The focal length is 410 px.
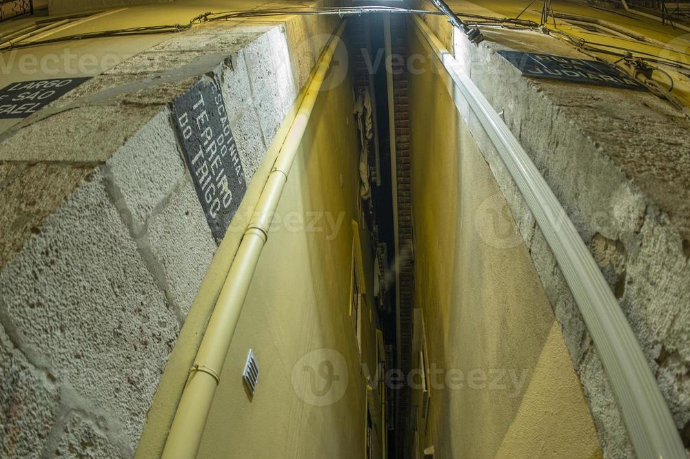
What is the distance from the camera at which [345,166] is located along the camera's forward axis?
6094mm

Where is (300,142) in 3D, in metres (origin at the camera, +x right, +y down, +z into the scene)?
(-0.31, -0.65, 3.12)

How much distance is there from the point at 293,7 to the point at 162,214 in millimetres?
3409

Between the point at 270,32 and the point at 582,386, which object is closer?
the point at 582,386

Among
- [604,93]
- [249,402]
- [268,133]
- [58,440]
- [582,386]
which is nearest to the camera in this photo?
[58,440]

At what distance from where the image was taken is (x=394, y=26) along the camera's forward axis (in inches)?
239

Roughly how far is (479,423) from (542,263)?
1.80 metres

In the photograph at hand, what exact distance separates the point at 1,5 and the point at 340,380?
7.36 meters

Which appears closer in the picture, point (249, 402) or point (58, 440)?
point (58, 440)

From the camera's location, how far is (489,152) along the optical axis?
243cm

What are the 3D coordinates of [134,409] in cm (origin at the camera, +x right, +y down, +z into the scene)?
(-60, 52, 121)

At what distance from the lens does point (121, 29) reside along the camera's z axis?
379 cm

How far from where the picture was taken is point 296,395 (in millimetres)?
3002

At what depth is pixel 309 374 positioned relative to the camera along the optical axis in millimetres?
3501

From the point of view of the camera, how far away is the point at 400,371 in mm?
12196

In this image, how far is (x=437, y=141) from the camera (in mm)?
4584

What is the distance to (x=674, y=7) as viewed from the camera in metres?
7.00

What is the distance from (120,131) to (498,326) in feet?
7.23

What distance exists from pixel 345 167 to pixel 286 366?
3.67 m

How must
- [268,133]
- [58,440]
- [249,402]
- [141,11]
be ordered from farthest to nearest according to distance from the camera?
[141,11], [268,133], [249,402], [58,440]

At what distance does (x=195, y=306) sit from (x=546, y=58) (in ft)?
7.00

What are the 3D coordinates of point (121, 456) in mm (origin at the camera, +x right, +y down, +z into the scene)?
(-613, 632, 1165)

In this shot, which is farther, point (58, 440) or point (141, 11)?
point (141, 11)
